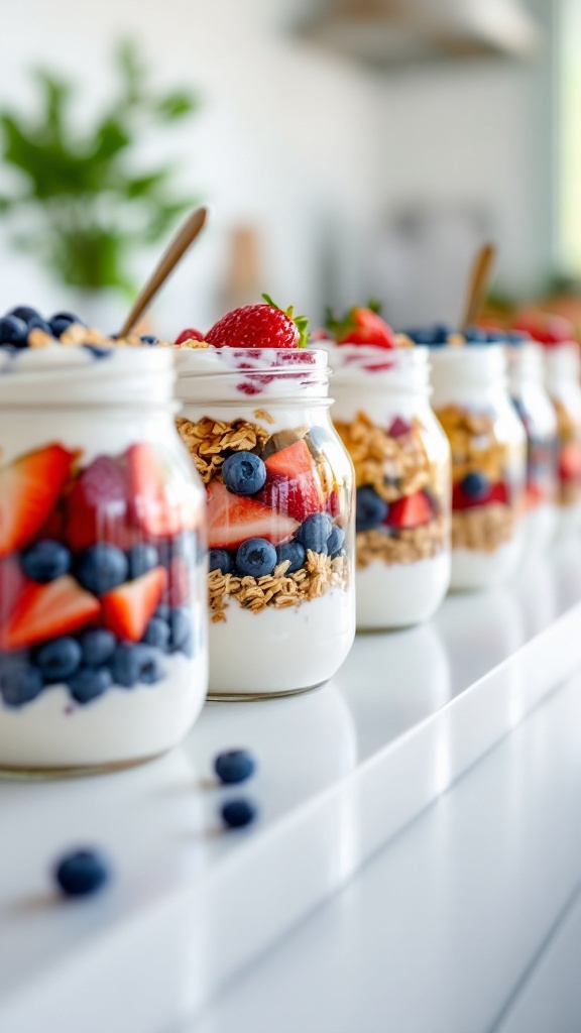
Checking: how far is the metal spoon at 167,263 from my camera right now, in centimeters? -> 62 centimeters
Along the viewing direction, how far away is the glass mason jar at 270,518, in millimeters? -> 593 millimeters
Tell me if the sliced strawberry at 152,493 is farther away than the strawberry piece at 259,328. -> Nope
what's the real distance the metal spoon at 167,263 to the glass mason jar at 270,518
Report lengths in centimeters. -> 10 centimeters
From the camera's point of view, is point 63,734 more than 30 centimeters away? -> Yep
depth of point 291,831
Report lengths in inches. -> 20 inches
